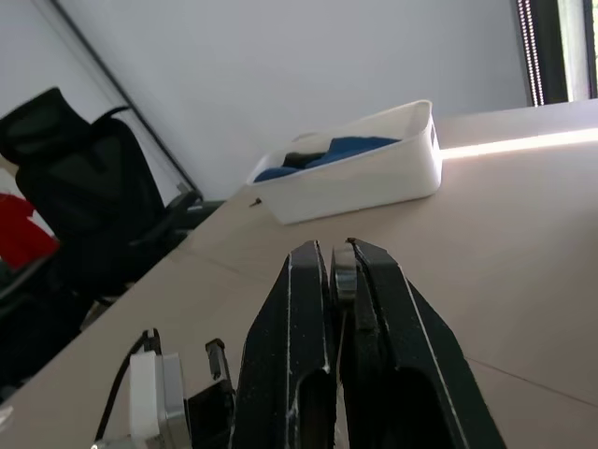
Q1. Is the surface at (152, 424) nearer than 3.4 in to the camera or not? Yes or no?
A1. no

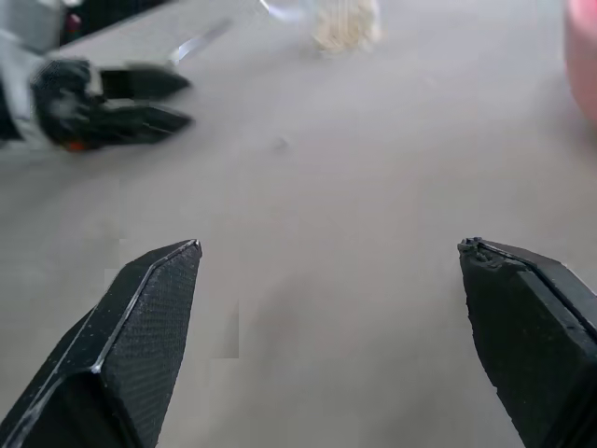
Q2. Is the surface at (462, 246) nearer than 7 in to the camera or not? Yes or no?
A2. yes

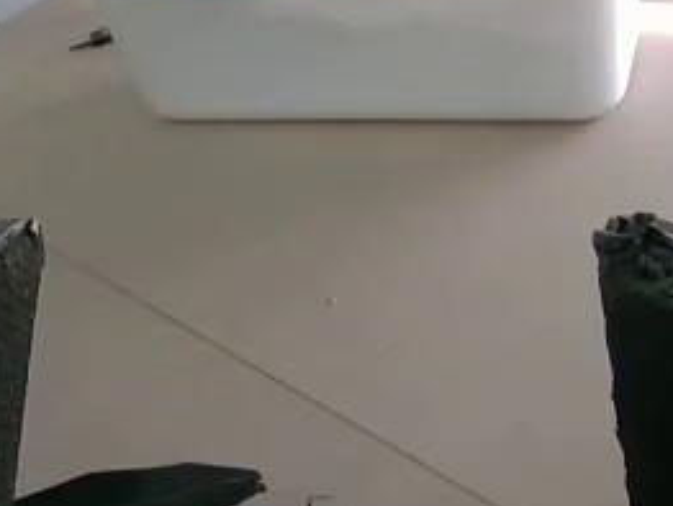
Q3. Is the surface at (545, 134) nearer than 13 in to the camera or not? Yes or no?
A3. no

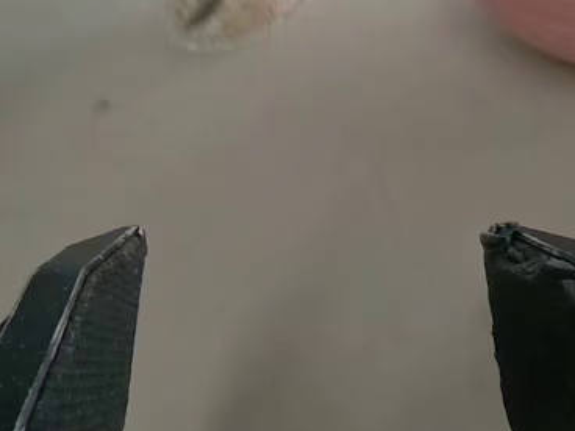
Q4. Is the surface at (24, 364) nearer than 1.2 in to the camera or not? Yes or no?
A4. no

